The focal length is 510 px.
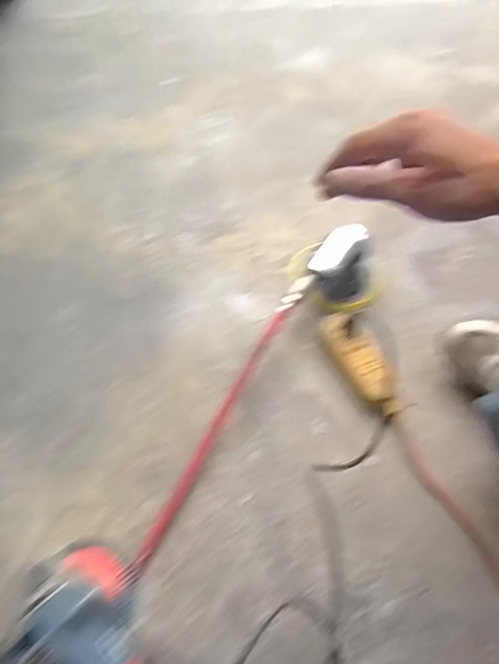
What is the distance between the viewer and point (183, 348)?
753mm

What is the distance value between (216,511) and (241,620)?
0.12 m

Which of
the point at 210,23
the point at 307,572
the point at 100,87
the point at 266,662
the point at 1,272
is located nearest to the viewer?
the point at 266,662

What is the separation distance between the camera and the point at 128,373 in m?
0.73

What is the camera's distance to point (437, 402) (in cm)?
73.4

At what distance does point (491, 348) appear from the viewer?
687 mm

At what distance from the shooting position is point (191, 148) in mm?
985

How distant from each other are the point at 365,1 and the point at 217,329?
3.109 ft

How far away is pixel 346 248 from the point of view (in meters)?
0.75

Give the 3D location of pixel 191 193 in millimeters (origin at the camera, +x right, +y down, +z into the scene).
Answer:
(-105, -249, 923)

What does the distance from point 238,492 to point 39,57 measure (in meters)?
0.99

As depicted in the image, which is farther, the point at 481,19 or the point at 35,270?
the point at 481,19

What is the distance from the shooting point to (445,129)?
12.71 inches

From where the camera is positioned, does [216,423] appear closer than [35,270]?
Yes

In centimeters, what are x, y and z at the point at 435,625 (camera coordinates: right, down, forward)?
(21.4, 33.8, 58.9)

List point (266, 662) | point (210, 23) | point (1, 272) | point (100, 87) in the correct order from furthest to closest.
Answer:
1. point (210, 23)
2. point (100, 87)
3. point (1, 272)
4. point (266, 662)

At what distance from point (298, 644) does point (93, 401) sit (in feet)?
1.29

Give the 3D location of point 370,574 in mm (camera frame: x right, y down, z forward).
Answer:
(144, 290, 610)

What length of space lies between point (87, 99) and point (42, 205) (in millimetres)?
286

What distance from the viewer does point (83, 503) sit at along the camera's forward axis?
2.104ft

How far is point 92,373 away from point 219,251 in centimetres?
29.2

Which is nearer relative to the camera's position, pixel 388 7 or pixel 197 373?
pixel 197 373

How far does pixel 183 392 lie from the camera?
0.72m
